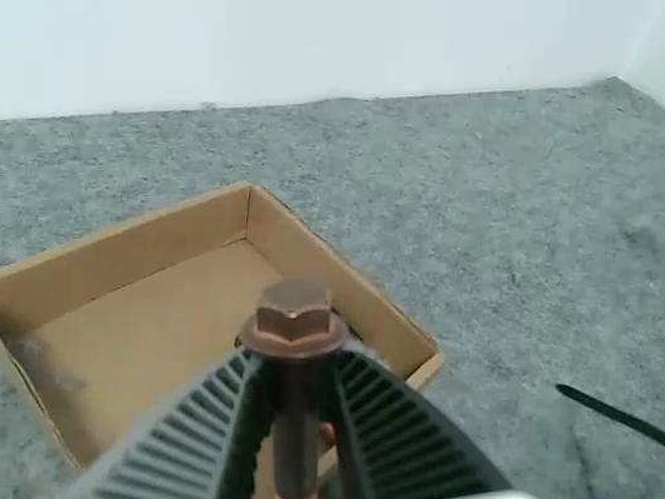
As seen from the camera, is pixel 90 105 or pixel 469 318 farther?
pixel 90 105

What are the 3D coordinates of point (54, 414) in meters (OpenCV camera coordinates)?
(-0.120, 0.071, 0.244)

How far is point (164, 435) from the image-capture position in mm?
94

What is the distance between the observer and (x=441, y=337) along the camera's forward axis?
30.8cm

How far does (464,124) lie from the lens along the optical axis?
0.472 meters

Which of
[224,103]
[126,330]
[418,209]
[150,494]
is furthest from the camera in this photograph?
[224,103]

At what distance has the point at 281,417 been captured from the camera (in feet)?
0.381

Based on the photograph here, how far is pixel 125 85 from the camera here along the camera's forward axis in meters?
0.409

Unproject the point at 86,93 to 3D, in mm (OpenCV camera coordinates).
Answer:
(-172, -109, 402)

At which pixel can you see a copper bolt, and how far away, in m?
(298, 323), 0.103 m

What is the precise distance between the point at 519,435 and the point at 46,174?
30.5cm

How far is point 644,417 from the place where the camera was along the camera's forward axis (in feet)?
0.964

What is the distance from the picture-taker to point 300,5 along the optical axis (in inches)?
16.59

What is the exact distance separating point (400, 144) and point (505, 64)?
18.7 centimetres

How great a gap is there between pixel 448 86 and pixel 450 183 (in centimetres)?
16.6

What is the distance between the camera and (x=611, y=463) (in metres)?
0.272

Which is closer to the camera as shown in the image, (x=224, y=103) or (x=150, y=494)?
(x=150, y=494)

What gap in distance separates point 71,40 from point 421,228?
0.258 m
